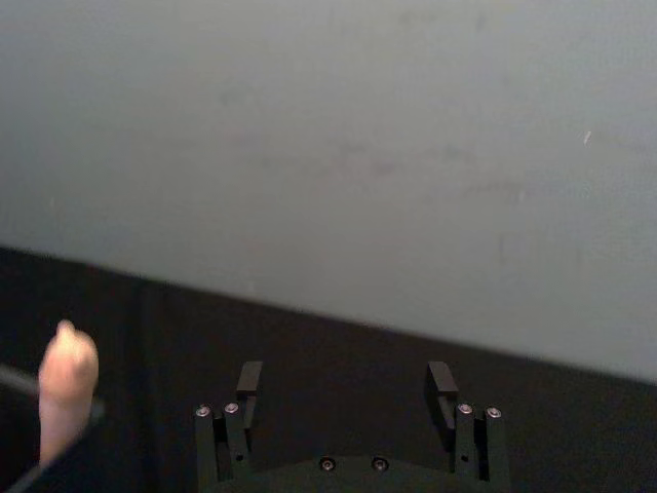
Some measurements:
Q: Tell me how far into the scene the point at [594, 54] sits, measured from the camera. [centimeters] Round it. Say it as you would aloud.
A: twenty-nine centimetres
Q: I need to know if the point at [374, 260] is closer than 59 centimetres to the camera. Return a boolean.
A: true
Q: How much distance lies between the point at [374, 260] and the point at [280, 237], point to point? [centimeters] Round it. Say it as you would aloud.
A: ten centimetres
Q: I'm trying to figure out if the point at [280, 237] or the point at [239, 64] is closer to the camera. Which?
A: the point at [239, 64]
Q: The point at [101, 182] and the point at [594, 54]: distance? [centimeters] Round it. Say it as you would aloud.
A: fifty-one centimetres
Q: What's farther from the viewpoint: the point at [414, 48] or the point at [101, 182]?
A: the point at [101, 182]
